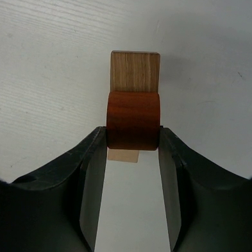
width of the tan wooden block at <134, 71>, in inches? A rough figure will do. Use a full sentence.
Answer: The tan wooden block at <134, 71> measures 1 in across.
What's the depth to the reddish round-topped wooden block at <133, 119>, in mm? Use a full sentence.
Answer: The range from the camera to the reddish round-topped wooden block at <133, 119> is 143 mm.
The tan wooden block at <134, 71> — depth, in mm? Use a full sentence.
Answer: From the lens, the tan wooden block at <134, 71> is about 154 mm away.
